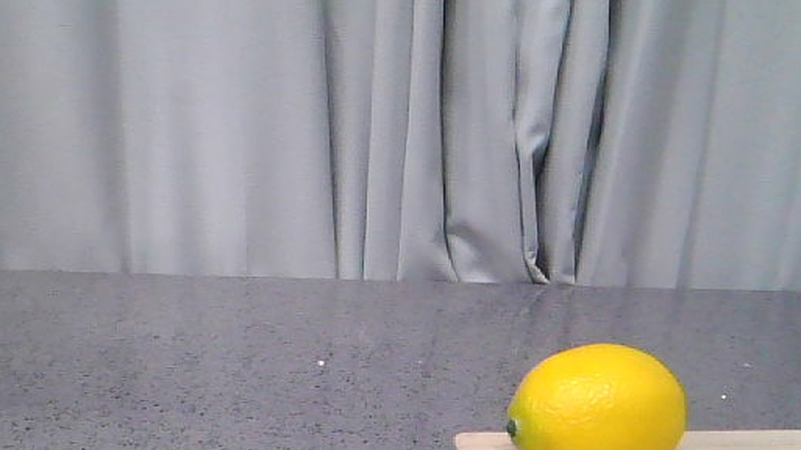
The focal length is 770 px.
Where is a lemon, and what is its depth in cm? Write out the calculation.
Position in the image: (598, 413)
Opposite edges: (508, 414), (684, 414)
Apparent size = 684 - 508 = 176 px
Physical size ≈ 8.2 cm
Depth = focal length × physical size / apparent size = 770 × 8.2 / 176 = 35.9 cm
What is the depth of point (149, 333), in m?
0.593
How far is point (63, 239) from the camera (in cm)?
71.6
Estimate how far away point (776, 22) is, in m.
0.713
